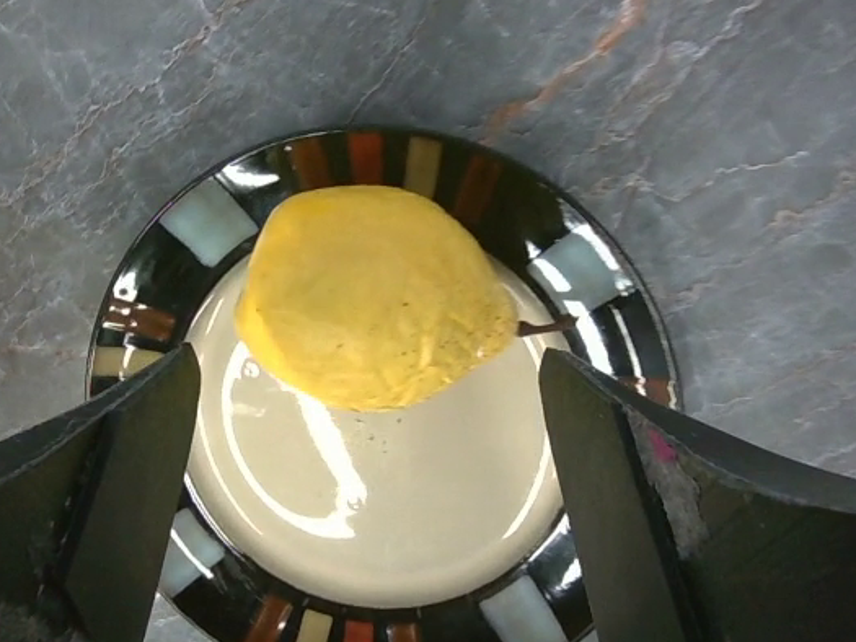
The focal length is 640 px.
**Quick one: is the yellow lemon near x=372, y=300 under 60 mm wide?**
No

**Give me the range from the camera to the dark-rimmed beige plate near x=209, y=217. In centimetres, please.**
Roughly 23.4 cm

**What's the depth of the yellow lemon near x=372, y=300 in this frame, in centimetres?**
Roughly 16.8 cm

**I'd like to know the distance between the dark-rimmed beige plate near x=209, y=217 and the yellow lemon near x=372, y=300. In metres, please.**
Roughly 0.094 m

